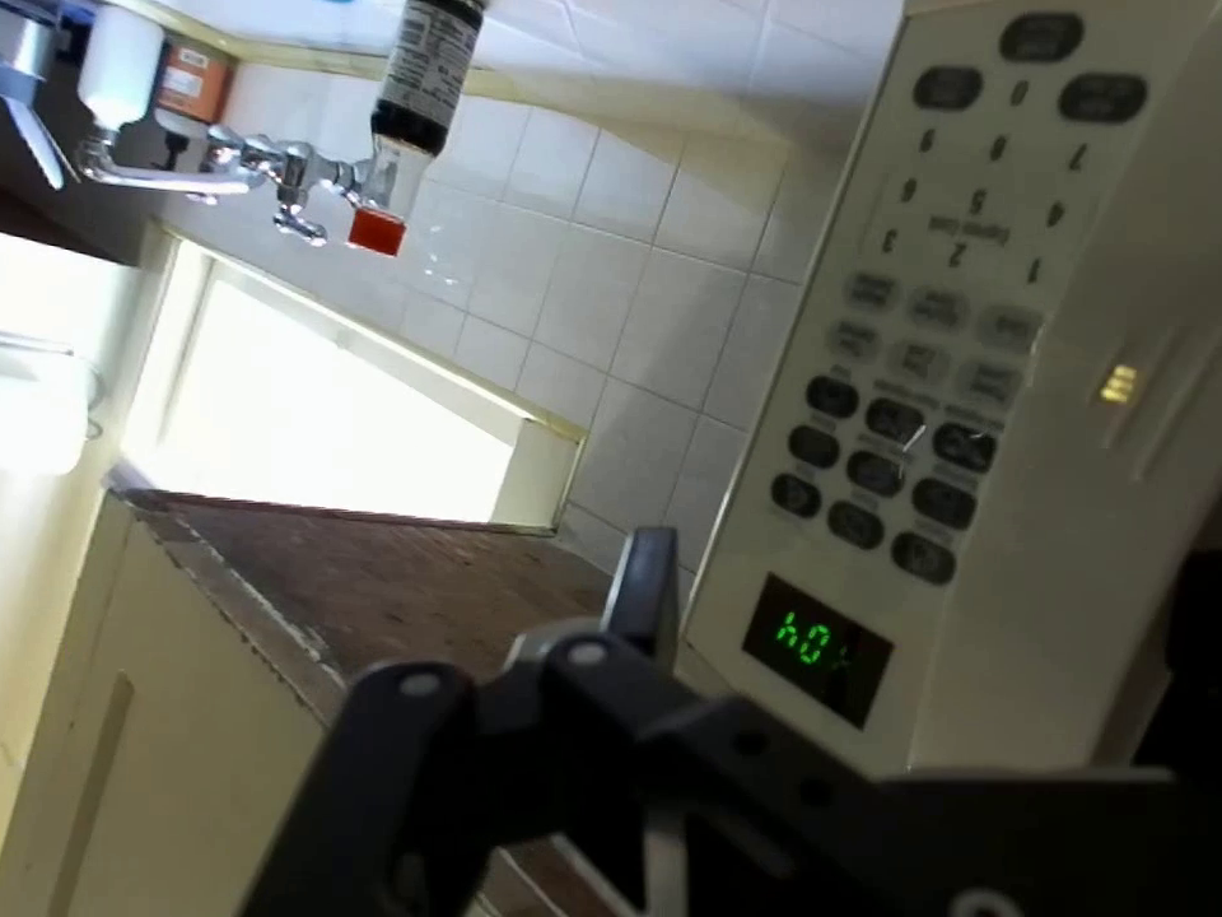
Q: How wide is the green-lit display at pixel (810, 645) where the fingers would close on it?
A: 1.9 cm.
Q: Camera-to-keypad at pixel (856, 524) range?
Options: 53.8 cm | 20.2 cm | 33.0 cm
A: 20.2 cm
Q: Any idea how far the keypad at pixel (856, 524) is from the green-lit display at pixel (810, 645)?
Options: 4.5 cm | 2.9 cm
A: 2.9 cm
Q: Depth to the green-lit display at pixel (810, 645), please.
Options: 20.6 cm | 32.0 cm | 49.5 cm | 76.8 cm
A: 20.6 cm
